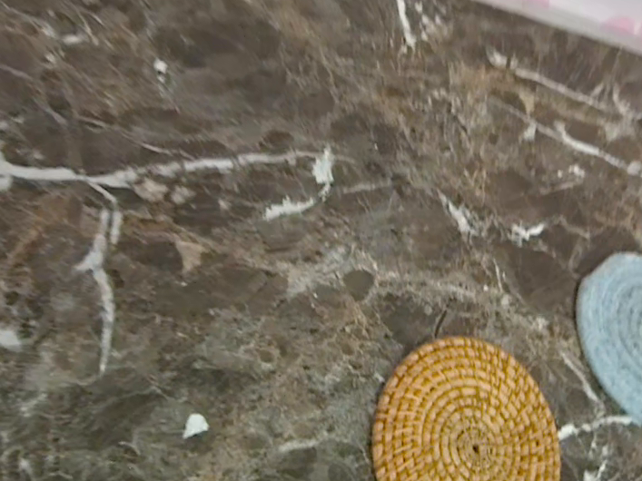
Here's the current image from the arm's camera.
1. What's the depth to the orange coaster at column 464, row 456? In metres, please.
0.294m
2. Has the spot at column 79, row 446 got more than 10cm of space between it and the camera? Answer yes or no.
Yes
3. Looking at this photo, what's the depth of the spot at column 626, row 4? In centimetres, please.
48.4cm
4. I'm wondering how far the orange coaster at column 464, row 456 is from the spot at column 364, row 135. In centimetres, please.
17.6cm
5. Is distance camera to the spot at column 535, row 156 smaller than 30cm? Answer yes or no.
No
